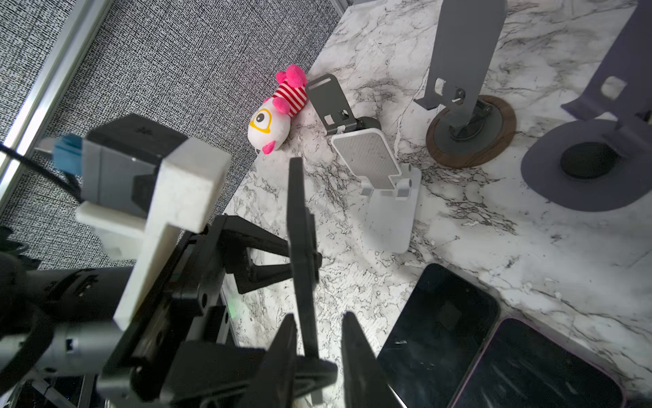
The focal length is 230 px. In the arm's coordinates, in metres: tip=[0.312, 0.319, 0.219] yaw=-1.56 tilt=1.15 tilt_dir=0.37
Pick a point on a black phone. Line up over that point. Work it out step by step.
Black phone: pixel (447, 320)
Spot straight below the gripper: (437, 337)
Gap right in the picture ≈ 0.013 m
Gap up in the picture ≈ 0.013 m
Picture right, in the arm's axes = (cos(yaw), sin(yaw)) = (cos(-1.56), sin(-1.56)) = (0.011, -1.000)
Picture up, in the arm's axes = (-sin(yaw), cos(yaw)) = (1.000, 0.011)
Move = gap right × picture right + gap up × picture up = 0.013 × (0.011, -1.000) + 0.013 × (1.000, 0.011) = (0.013, -0.013) m
New position = tip + move = (0.312, 0.319) + (0.013, -0.013) = (0.325, 0.306) m
Distance to move = √(0.013² + (-0.013)²) = 0.018 m
Already lined up (within 0.02 m)? 0.018 < 0.02, so yes
